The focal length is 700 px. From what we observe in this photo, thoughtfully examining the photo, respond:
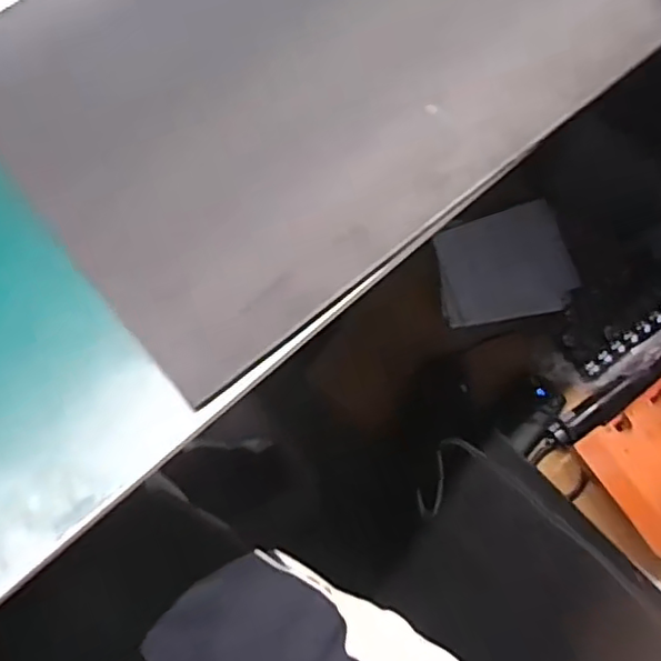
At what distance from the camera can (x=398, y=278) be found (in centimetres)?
101.3

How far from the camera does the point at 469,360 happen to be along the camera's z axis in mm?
946

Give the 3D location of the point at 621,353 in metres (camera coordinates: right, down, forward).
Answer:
(0.398, 0.032, 0.945)

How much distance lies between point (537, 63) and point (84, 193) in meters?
0.322

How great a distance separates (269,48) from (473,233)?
0.530m

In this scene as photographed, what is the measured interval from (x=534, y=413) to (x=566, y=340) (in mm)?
109

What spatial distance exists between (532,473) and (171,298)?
571mm

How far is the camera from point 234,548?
0.640 m

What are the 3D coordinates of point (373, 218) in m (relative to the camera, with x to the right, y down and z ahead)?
(0.029, -0.074, 0.467)

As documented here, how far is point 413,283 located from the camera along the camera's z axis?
998 millimetres

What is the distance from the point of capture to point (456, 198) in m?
0.459

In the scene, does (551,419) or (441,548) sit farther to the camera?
(551,419)

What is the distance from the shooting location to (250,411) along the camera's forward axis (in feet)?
3.414

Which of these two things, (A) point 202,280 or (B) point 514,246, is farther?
(B) point 514,246

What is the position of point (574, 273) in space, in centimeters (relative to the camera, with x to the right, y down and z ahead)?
(34.5, -7.9, 98.1)

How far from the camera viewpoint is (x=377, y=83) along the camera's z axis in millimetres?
511

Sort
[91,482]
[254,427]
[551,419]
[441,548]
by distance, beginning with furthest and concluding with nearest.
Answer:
1. [254,427]
2. [551,419]
3. [441,548]
4. [91,482]

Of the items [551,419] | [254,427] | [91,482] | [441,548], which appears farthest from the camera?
[254,427]

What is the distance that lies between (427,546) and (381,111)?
0.551 metres

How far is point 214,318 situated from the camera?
44.1 cm

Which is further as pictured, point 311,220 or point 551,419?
point 551,419

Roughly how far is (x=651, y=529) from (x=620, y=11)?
619 millimetres

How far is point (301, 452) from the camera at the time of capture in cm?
107.2
